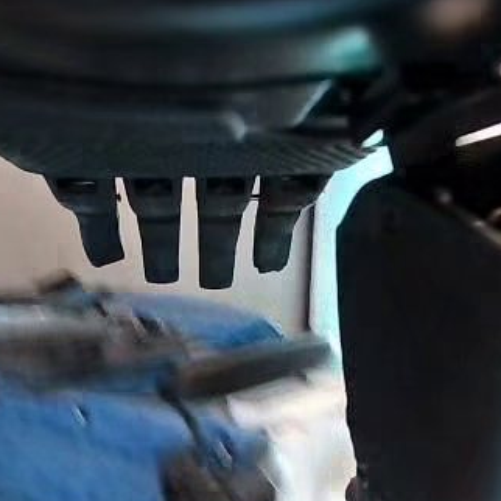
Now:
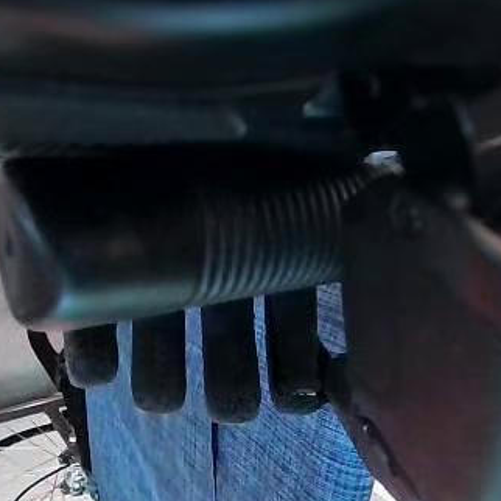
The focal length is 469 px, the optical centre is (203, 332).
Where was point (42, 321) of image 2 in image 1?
on the gripper
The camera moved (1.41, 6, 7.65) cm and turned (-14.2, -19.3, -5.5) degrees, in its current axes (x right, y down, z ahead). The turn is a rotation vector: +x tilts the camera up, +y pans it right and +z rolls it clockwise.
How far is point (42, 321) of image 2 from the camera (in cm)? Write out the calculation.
In image 1: it moves with the camera, so can't triangulate
Estimated depth: about 7.7 cm
